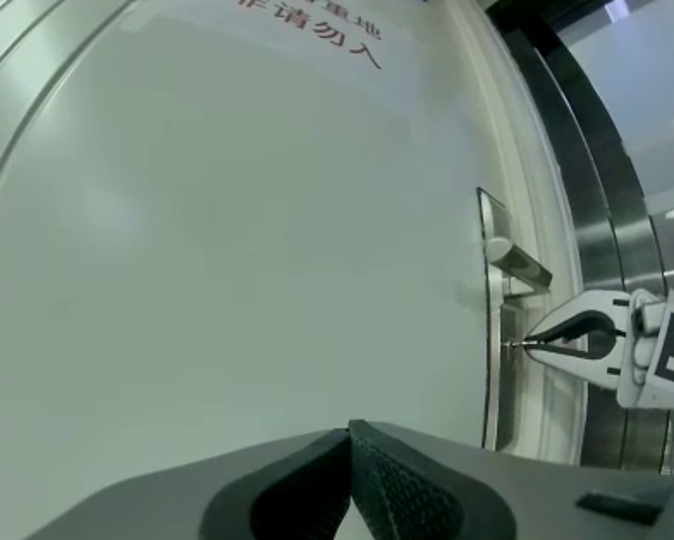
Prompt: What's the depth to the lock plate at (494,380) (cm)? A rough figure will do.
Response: I'd estimate 24 centimeters.

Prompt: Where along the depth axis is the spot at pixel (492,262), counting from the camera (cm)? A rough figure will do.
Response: 19 centimeters.

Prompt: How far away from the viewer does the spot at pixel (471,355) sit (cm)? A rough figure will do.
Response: 24 centimeters.

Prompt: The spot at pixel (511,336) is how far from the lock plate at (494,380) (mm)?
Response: My estimate is 60 millimeters.

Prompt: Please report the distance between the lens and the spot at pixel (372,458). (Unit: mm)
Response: Somewhere near 79 millimeters.

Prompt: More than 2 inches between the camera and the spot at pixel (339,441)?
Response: yes

